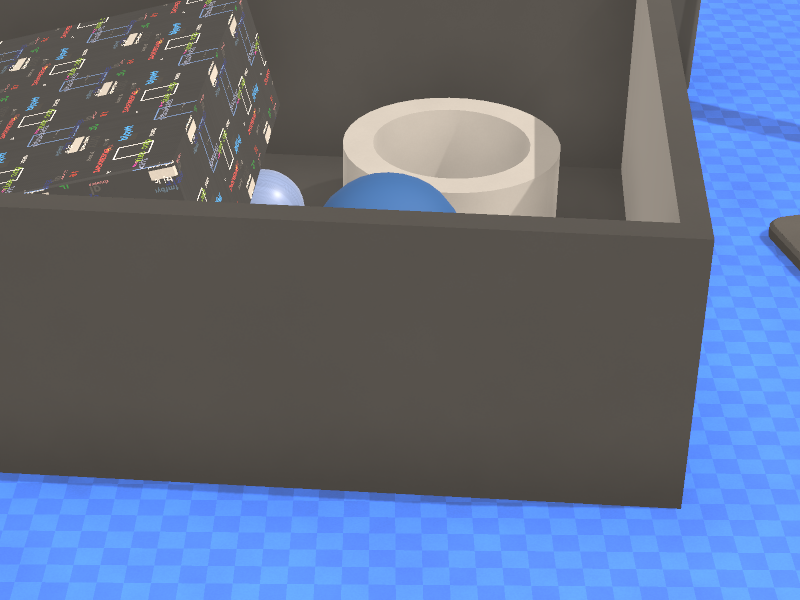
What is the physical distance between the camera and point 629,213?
854 millimetres

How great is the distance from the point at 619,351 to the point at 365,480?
4.50 inches

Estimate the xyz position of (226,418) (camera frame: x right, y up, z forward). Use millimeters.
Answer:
(-67, -46, 669)

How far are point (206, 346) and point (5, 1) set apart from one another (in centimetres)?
32.6

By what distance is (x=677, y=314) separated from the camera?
2.072 ft

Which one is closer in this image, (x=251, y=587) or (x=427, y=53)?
(x=251, y=587)

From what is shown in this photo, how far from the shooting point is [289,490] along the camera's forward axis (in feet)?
2.240

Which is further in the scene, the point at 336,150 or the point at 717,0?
the point at 717,0

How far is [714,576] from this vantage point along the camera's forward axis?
2.106 feet

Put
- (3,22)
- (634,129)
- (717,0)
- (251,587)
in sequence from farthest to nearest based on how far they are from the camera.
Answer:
(717,0) > (3,22) > (634,129) > (251,587)

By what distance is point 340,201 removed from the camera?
735 millimetres

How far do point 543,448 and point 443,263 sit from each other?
0.089 metres

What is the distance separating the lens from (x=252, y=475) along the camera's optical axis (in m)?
0.682

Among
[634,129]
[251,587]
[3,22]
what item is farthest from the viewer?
[3,22]

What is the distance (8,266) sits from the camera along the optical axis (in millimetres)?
640

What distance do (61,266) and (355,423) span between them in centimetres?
12.6

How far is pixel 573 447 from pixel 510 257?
3.42 inches

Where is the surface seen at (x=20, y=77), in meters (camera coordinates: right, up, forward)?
(-0.180, 0.106, 0.824)

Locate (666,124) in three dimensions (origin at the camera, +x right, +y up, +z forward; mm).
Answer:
(107, 70, 696)

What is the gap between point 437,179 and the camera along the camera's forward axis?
2.635 feet

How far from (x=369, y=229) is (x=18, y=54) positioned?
30.7 cm

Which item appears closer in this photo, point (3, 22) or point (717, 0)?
point (3, 22)

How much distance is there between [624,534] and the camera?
66.2 cm
